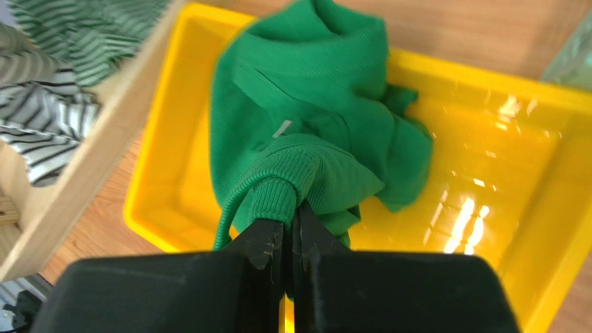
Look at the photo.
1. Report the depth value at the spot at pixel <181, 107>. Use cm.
approx. 32.9 centimetres
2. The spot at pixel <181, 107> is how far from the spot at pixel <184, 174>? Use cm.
approx. 8.1 centimetres
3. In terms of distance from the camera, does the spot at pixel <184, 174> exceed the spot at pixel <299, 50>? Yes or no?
yes
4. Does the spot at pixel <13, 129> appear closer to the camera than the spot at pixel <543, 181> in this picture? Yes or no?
no
